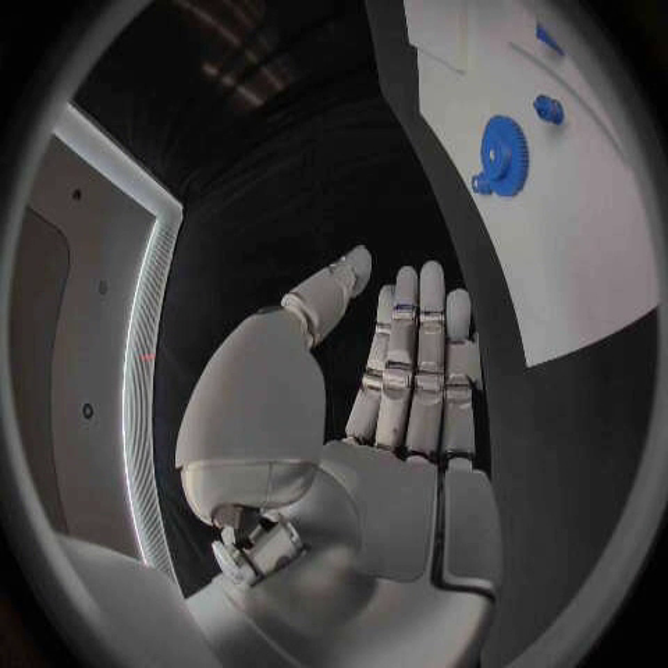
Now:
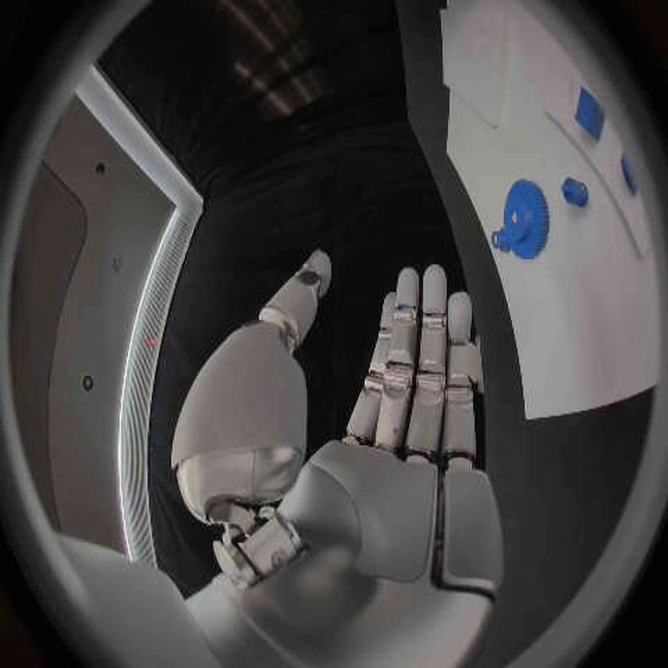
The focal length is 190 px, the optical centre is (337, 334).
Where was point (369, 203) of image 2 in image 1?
[349, 182]
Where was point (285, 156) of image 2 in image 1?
[261, 148]
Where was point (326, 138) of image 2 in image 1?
[301, 124]
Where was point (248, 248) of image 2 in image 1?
[232, 246]
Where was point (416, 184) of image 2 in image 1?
[396, 156]
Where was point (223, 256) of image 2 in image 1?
[208, 259]
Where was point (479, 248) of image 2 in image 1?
[462, 203]
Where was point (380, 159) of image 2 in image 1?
[357, 136]
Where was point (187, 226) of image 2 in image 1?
[169, 235]
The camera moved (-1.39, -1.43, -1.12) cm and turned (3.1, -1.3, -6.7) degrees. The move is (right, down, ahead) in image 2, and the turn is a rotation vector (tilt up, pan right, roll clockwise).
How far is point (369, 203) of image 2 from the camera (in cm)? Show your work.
In image 1: (349, 182)
Lens distortion: too large to triangulate
Depth ≈ 74.2 cm
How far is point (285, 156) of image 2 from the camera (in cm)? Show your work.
In image 1: (261, 148)
Lens distortion: too large to triangulate
Depth ≈ 100.4 cm
